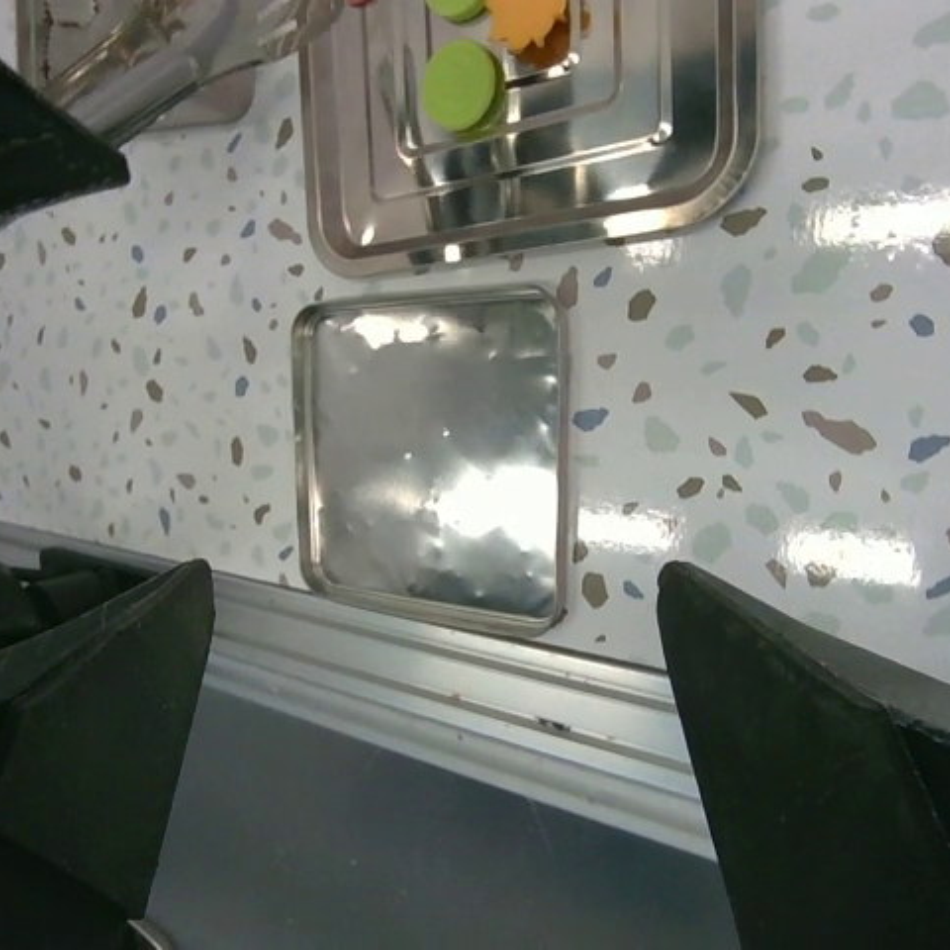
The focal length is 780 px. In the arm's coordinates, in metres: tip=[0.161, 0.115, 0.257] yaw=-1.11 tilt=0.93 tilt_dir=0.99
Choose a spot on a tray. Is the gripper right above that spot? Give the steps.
Tray: at (428, 396)
Spot straight below the gripper: (750, 474)
Offset right in the picture ≈ -0.178 m
Offset up in the picture ≈ 0.036 m
Picture right, in the arm's axes = (cos(yaw), sin(yaw)) = (cos(-1.11), sin(-1.11)) = (0.445, -0.896)
Picture up, in the arm's axes = (-sin(yaw), cos(yaw)) = (0.896, 0.445)
Move = offset right × picture right + offset up × picture up = -0.178 × (0.445, -0.896) + 0.036 × (0.896, 0.445) = (-0.047, 0.176) m
Target = tip + move = (0.161, 0.115) + (-0.047, 0.176) = (0.114, 0.291) m
Length of the move = √((-0.047)² + 0.176²) = 0.182 m
Lined up (within 0.02 m)? 0.182 ≥ 0.02, so no
